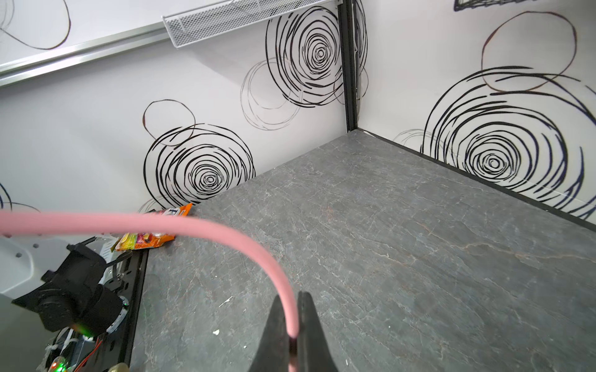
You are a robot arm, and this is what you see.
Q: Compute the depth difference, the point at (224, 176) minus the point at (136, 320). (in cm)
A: ~31.2 cm
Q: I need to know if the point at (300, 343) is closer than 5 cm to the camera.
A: Nope
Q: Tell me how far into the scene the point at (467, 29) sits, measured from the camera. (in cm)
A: ~40.4 cm
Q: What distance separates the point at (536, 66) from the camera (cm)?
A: ~34.2 cm
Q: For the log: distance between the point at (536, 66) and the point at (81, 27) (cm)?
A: ~84.3 cm
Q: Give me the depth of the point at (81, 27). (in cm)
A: ~42.3 cm
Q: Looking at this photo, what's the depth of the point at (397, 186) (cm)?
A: ~47.8 cm
